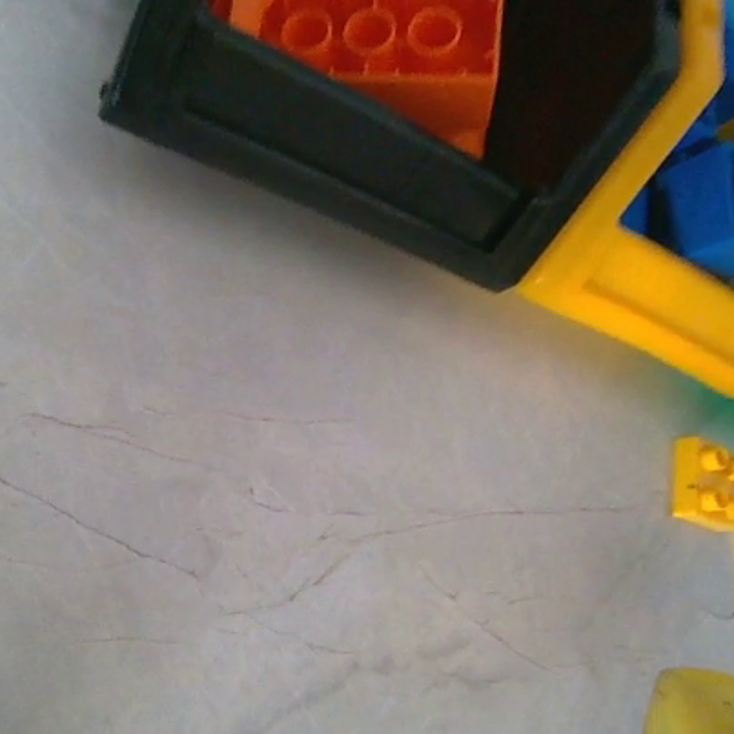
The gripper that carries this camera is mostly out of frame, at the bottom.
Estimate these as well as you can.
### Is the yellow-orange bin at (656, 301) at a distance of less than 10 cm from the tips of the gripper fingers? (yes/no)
No

